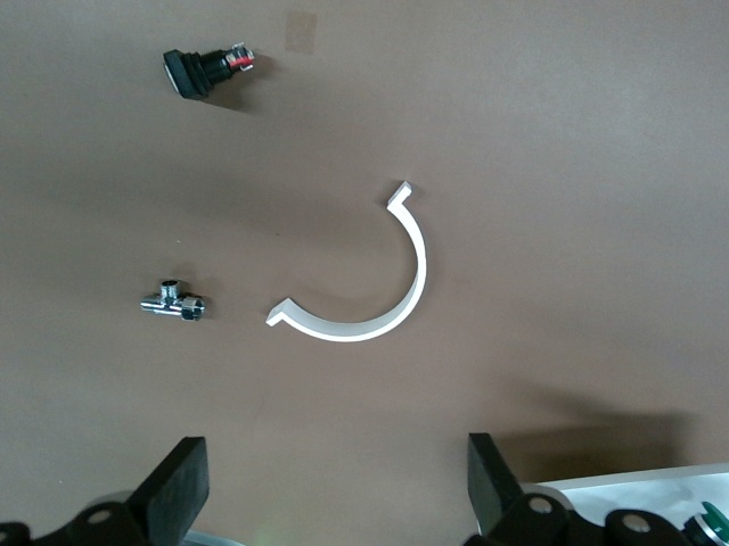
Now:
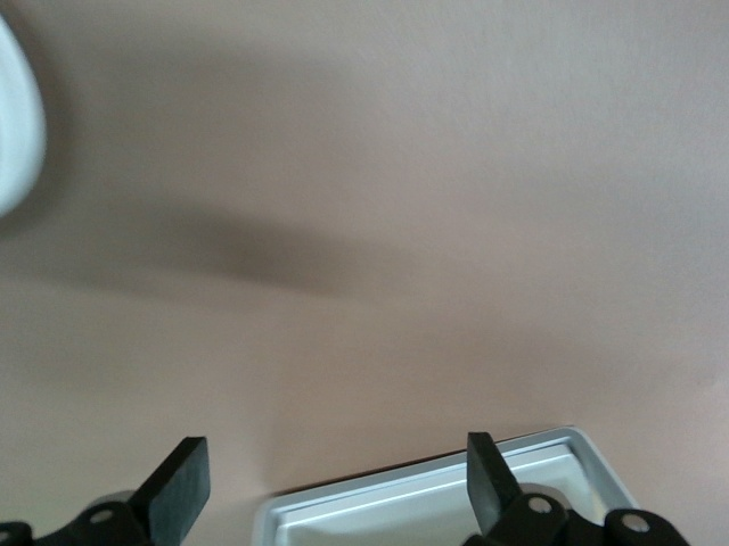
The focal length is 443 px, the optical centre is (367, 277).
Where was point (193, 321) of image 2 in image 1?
[465, 387]
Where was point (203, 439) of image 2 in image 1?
on the gripper
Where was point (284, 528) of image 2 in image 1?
hidden
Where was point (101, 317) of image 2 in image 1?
[413, 381]
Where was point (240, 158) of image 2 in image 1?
[519, 300]
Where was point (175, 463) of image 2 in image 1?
on the gripper
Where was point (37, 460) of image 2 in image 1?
[343, 464]
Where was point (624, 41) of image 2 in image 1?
out of view
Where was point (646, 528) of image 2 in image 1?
on the gripper
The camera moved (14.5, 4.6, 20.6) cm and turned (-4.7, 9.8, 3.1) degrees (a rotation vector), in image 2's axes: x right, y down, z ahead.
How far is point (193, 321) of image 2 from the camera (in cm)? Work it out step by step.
In image 1: (465, 387)
Lens distortion: small
With the camera's turn undone = (465, 387) rotated by (4.7, -9.8, -3.1) degrees = (391, 344)
Disparity in x = 391 − 193 = 198 px
Pixels from centre = 391 − 367 = 24 px
Depth = (focal length × move right − pixels from centre × move ahead) / disparity = (443 × 14.5 − 24 × 20.6) / 198 = (6423.5 − 494.4) / 198 = 5929.1 / 198 = 29.9 cm
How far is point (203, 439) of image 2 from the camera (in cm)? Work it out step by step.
In image 1: it moves with the camera, so can't triangulate
Estimated depth ≈ 14.7 cm
